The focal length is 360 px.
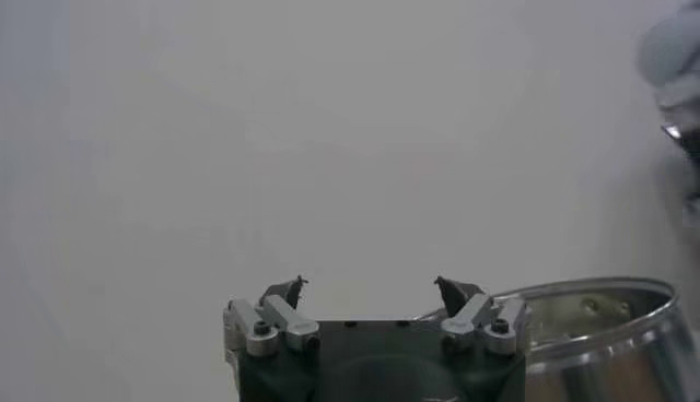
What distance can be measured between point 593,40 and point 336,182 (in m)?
0.77

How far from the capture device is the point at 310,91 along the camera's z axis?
2.368ft

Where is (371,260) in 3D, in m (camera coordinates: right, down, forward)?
(0.038, 0.112, 0.697)

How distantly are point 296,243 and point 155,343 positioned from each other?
291mm

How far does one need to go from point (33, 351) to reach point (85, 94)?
1.435 feet

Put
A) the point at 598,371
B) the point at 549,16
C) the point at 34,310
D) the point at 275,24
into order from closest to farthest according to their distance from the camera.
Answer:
the point at 598,371 < the point at 34,310 < the point at 275,24 < the point at 549,16

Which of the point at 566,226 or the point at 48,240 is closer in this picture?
the point at 48,240

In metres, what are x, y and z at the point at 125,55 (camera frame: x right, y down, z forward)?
(-0.419, -0.272, 0.659)

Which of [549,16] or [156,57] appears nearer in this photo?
[156,57]

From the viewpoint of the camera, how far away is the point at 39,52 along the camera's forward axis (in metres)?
0.63

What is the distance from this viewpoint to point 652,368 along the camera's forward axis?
10.08 inches

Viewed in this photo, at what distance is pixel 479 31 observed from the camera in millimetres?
827

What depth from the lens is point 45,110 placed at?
620 mm

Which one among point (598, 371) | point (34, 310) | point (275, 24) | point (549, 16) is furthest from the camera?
point (549, 16)

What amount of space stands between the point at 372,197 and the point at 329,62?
29.1 centimetres

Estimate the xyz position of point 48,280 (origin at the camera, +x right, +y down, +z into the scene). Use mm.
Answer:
(-501, 128, 588)

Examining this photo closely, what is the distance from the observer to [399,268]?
0.70 metres

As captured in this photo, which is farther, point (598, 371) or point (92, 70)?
point (92, 70)

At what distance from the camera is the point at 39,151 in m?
0.61

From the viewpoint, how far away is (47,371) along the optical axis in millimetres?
572

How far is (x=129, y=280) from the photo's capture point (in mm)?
611

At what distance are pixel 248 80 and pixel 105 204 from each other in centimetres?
34.1

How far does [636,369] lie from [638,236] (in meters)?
0.75
